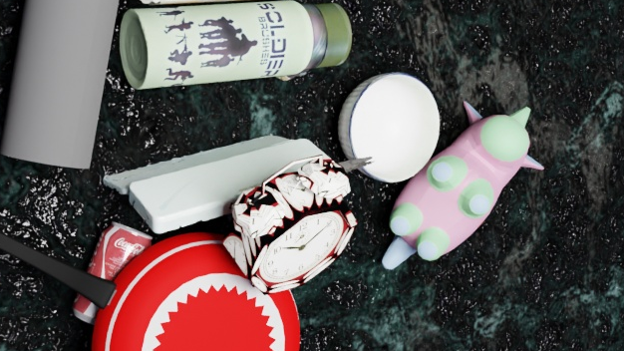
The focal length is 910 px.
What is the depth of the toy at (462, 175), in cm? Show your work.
Edge pixels: (503, 114), (391, 269)
Physical size parallel to the image plane ~ 21.7 cm
Size in pixels = sqrt((503 - 391)**2 + (269 - 114)**2) = 191 px
Depth = focal length * physical size / size in pixels = 910 * 21.7 / 191 = 103.4 cm
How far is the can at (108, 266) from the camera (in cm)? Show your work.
Edge pixels: (137, 229), (73, 315)
Physical size parallel to the image plane ~ 10.4 cm
Size in pixels = sqrt((137 - 73)**2 + (315 - 229)**2) = 107 px
Depth = focal length * physical size / size in pixels = 910 * 10.4 / 107 = 88.4 cm
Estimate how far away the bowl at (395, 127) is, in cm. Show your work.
Edge pixels: (388, 72), (388, 183)
Physical size parallel to the image plane ~ 12.0 cm
Size in pixels = 183 - 72 = 111 px
Depth = focal length * physical size / size in pixels = 910 * 12.0 / 111 = 98.4 cm
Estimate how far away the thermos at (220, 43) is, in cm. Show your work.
Edge pixels: (118, 48), (352, 35)
Physical size parallel to the image plane ~ 23.2 cm
Size in pixels = sqrt((352 - 118)**2 + (48 - 35)**2) = 234 px
Depth = focal length * physical size / size in pixels = 910 * 23.2 / 234 = 90.2 cm
